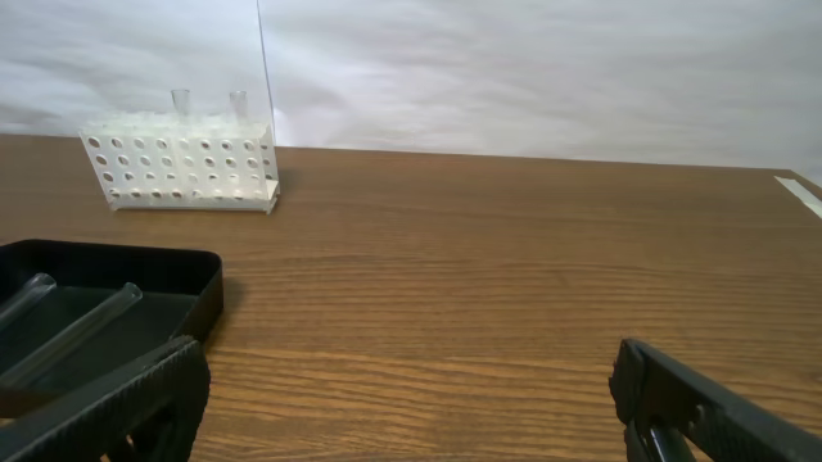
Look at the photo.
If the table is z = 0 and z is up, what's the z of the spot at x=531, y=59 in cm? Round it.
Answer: 14
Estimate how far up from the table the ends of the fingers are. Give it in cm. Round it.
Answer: 17
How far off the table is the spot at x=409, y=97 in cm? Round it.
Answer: 8
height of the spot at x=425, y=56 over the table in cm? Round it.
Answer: 14
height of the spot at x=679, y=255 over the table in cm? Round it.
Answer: 0
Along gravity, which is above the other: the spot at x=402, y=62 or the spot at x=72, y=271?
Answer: spot at x=402, y=62
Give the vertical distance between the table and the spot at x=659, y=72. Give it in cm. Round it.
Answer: 13
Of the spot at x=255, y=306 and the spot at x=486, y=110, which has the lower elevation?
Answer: spot at x=255, y=306
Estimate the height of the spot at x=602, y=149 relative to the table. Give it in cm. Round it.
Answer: 2
